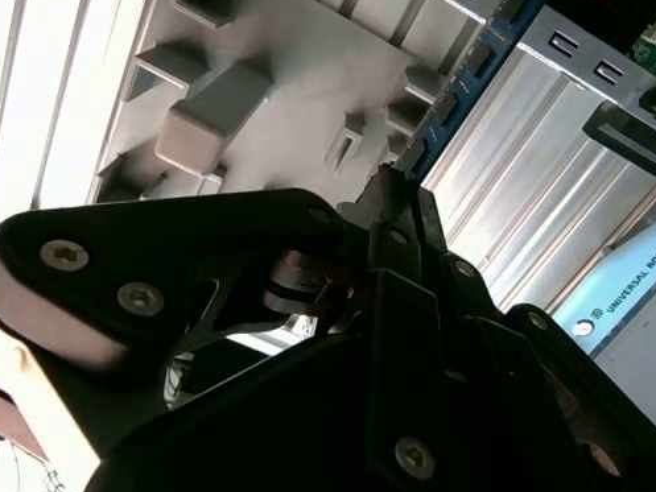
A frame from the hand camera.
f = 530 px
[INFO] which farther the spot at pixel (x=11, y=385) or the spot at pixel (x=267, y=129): spot at pixel (x=267, y=129)
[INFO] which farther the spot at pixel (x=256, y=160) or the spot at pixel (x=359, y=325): spot at pixel (x=256, y=160)
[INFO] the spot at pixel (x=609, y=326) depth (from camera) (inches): 16.6
